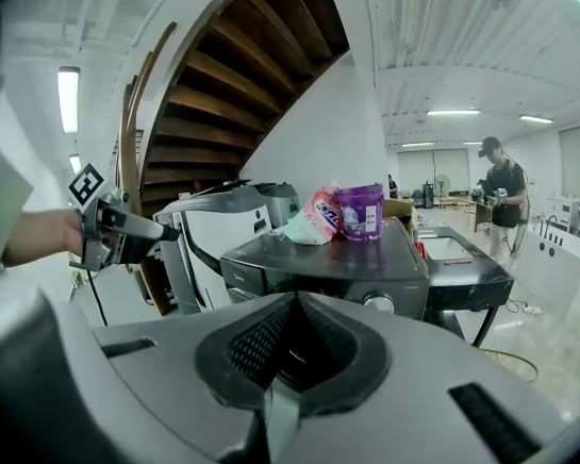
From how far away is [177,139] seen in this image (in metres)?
1.12

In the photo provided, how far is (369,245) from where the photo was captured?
44.4 centimetres

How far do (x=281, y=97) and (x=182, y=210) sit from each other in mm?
1557

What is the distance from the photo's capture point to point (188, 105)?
84.8 centimetres

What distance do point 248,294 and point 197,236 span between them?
17.79 inches

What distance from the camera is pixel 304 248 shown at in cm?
50.1

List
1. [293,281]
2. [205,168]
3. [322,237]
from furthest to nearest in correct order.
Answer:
[205,168]
[322,237]
[293,281]

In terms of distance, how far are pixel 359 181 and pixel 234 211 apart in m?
1.24

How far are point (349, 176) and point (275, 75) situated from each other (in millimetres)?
1165

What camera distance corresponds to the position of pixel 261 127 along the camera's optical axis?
156.3 cm

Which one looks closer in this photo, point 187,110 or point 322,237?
point 322,237

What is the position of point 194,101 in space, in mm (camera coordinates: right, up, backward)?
(-720, 929, -868)

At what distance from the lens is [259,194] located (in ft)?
3.25

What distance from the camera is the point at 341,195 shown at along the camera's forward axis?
0.51 m

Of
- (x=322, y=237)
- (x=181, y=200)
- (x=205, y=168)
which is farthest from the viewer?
(x=205, y=168)

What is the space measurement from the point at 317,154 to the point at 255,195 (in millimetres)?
952

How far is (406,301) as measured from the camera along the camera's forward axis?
0.860ft

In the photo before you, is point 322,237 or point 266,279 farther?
point 322,237

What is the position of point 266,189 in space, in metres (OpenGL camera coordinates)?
(-0.205, 0.361, -1.353)

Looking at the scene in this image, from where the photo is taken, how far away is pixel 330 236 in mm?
530

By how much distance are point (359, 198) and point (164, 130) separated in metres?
1.40

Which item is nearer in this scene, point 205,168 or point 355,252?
point 355,252

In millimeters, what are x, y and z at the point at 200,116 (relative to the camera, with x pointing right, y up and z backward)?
(-777, 958, -1078)
